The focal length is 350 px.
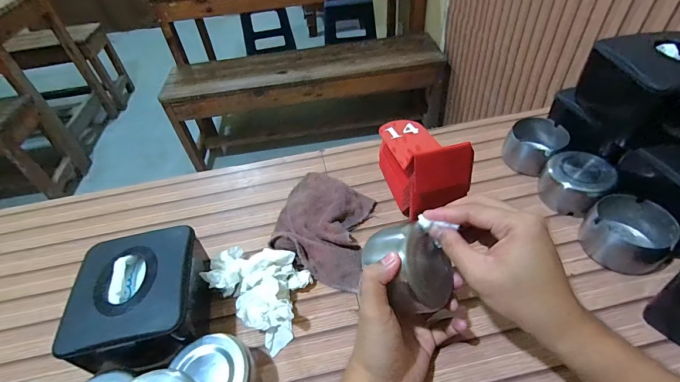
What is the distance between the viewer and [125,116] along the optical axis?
2211 mm

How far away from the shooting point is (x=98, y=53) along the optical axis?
213.3 centimetres

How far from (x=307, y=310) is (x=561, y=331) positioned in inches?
9.84

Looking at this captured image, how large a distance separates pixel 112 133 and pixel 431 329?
235.3 centimetres

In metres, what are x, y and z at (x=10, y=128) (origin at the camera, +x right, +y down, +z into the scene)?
(-1.386, -0.262, 1.453)

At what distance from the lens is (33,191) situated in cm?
158.5

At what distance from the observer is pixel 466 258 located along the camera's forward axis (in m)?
0.291

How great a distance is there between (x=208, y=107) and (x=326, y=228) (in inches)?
47.53

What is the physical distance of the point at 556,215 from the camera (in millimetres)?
471

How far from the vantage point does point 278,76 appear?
142.9cm

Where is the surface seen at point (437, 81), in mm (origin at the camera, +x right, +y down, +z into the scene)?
(422, -476, 1495)

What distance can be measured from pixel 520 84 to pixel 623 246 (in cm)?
75.9

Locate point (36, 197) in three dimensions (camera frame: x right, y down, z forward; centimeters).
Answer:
(-147.1, 3.0, 167.5)

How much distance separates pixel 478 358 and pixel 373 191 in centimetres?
25.8

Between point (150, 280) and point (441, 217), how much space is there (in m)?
0.291

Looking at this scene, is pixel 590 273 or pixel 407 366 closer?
pixel 407 366

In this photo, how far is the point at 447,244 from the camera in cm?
30.5

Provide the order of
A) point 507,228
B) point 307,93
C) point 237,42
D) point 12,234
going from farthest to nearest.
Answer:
point 237,42, point 307,93, point 12,234, point 507,228

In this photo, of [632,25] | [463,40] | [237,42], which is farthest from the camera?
[237,42]

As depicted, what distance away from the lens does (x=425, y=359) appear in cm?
33.1

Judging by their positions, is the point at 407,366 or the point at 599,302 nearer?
the point at 407,366

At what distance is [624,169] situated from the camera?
435mm
